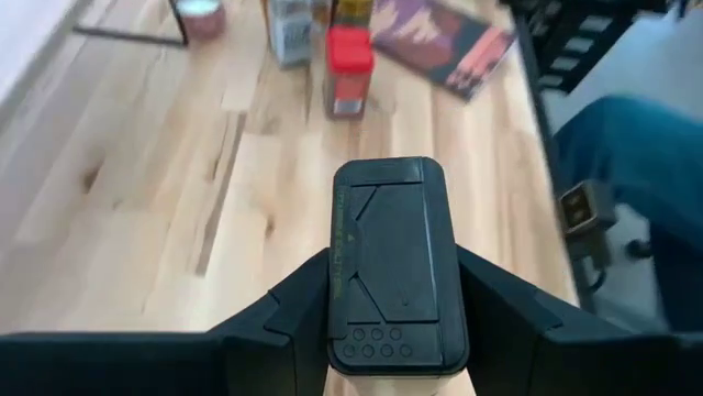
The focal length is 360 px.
The depth of the surface at 356,79 is 37 centimetres.
Comparing how far the surface at 52,34 and the surface at 315,117 are from the camera, the nearer is the surface at 52,34.
From the lens, the surface at 258,79 is about 44 centimetres away.
The estimated depth of the surface at 470,101 from the camera is 47 centimetres.
As the crow flies, the surface at 258,79 to the surface at 356,79 is 14 centimetres.
